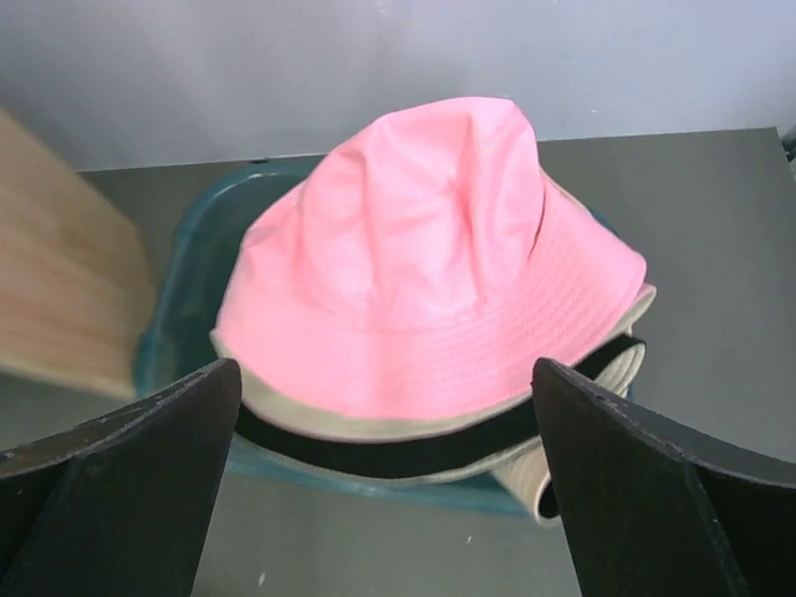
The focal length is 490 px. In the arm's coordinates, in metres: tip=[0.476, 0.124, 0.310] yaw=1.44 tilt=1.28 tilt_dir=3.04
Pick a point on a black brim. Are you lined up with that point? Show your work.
Black brim: at (411, 454)
Going straight down, the gripper lands at: (410, 448)
Error right in the image ≈ 0.001 m
Error up in the image ≈ -0.004 m
Image right, in the arm's axes = (cos(yaw), sin(yaw)) = (cos(1.44), sin(1.44)) = (0.130, 0.991)
Image up, in the arm's axes = (-sin(yaw), cos(yaw)) = (-0.991, 0.130)
Move = error right × image right + error up × image up = 0.001 × (0.130, 0.991) + (-0.004) × (-0.991, 0.130) = (0.004, 0.000) m
Target = tip + move = (0.476, 0.124) + (0.004, 0.000) = (0.480, 0.124) m
Length of the move = √(0.004² + 0.000²) = 0.004 m
Lined up (within 0.02 m)? 0.004 < 0.02, so yes
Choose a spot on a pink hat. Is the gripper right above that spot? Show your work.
Pink hat: at (435, 261)
Going straight down, the gripper lands at: (410, 448)
Error right in the image ≈ 0.020 m
Error up in the image ≈ 0.115 m
Image right, in the arm's axes = (cos(yaw), sin(yaw)) = (cos(1.44), sin(1.44)) = (0.130, 0.991)
Image up, in the arm's axes = (-sin(yaw), cos(yaw)) = (-0.991, 0.130)
Move = error right × image right + error up × image up = 0.020 × (0.130, 0.991) + 0.115 × (-0.991, 0.130) = (-0.111, 0.035) m
Target = tip + move = (0.476, 0.124) + (-0.111, 0.035) = (0.365, 0.159) m
Length of the move = √((-0.111)² + 0.035²) = 0.116 m
Lined up (within 0.02 m)? 0.116 ≥ 0.02, so no
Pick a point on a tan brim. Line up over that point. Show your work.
Tan brim: at (292, 414)
Going straight down, the gripper lands at: (410, 448)
Error right in the image ≈ -0.085 m
Error up in the image ≈ 0.025 m
Image right, in the arm's axes = (cos(yaw), sin(yaw)) = (cos(1.44), sin(1.44)) = (0.130, 0.991)
Image up, in the arm's axes = (-sin(yaw), cos(yaw)) = (-0.991, 0.130)
Move = error right × image right + error up × image up = -0.085 × (0.130, 0.991) + 0.025 × (-0.991, 0.130) = (-0.036, -0.081) m
Target = tip + move = (0.476, 0.124) + (-0.036, -0.081) = (0.440, 0.043) m
Length of the move = √((-0.036)² + (-0.081)²) = 0.089 m
Already lined up (within 0.02 m)? 0.089 ≥ 0.02, so no
